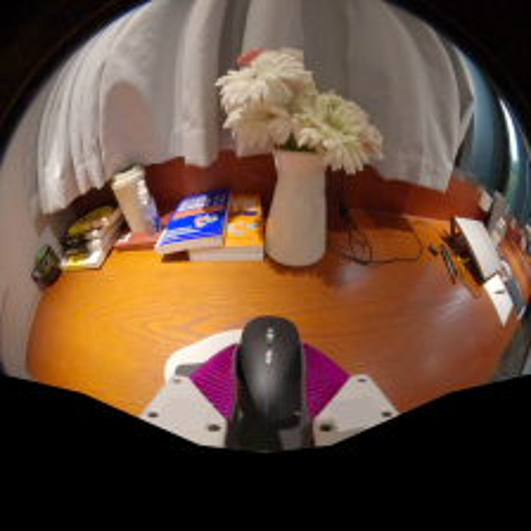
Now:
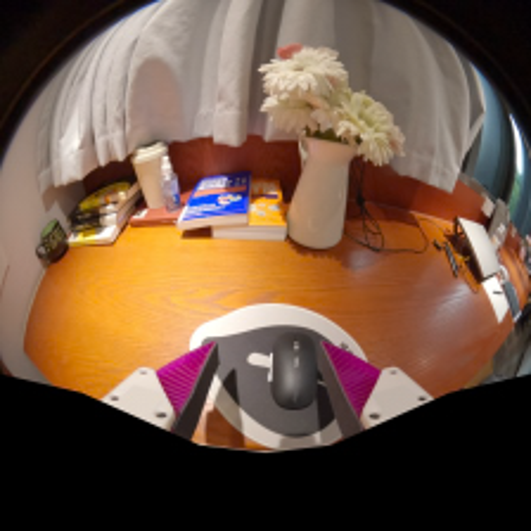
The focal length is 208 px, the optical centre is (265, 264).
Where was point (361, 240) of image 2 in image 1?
[347, 253]
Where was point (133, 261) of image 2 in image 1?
[117, 287]
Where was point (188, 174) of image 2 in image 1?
[169, 195]
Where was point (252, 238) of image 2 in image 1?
[230, 259]
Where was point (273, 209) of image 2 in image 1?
[251, 227]
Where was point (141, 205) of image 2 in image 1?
[125, 228]
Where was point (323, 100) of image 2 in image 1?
[280, 108]
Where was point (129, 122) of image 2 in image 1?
[103, 149]
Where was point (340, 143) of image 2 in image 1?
[308, 152]
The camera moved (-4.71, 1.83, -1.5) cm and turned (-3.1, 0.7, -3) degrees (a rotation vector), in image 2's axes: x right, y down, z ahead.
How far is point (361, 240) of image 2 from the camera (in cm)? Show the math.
Match in image 1: (347, 253)
Lens distortion: too large to triangulate
Estimated depth ≈ 44.5 cm
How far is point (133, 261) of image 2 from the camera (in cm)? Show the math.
Match in image 1: (117, 287)
Lens distortion: too large to triangulate
Estimated depth ≈ 36.5 cm
